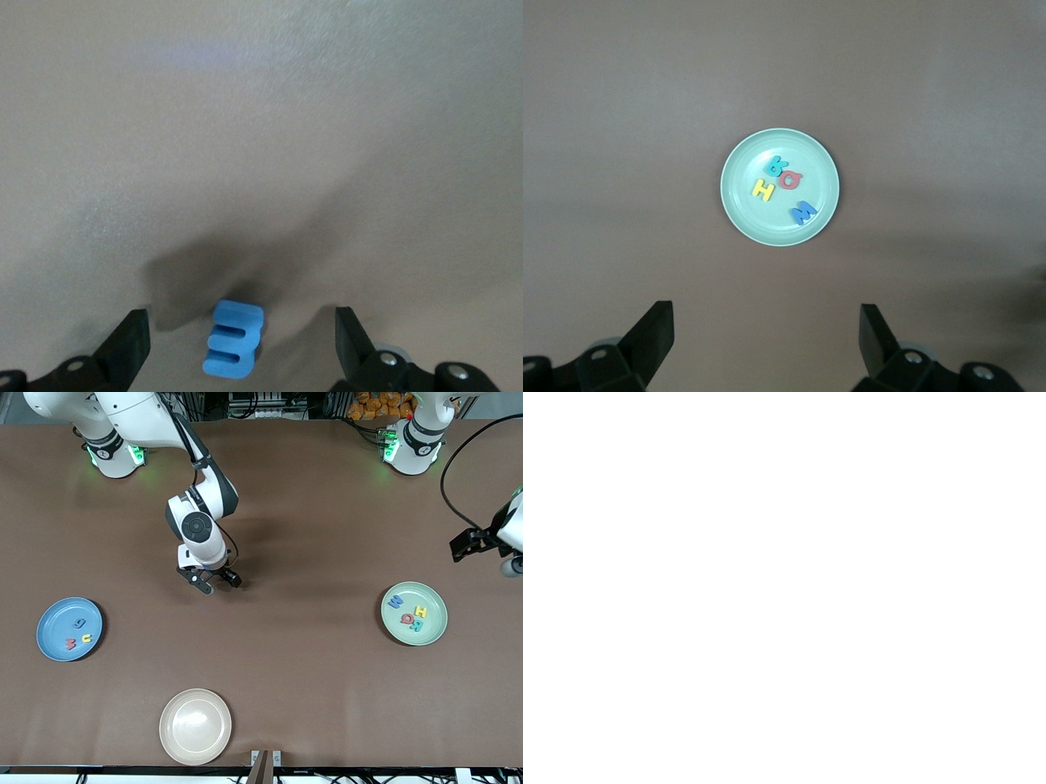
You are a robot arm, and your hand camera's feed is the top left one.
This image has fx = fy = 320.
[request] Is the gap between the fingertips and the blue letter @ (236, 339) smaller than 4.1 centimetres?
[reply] yes
